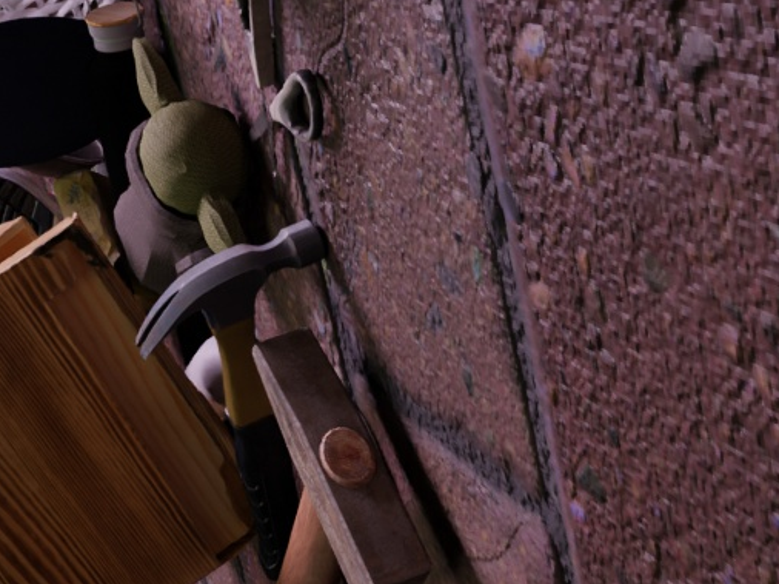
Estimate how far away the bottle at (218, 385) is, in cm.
105.6
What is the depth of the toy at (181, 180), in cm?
93.3
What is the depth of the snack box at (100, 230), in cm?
121.7
